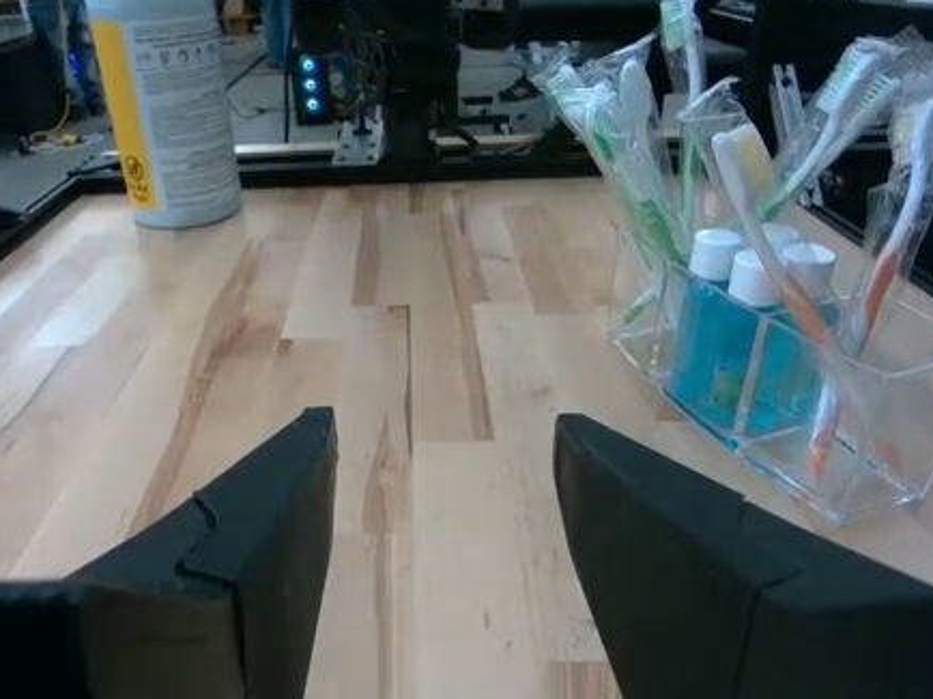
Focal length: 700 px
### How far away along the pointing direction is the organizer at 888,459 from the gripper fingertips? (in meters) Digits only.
0.179

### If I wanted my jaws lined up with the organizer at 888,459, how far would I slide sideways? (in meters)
right 0.221

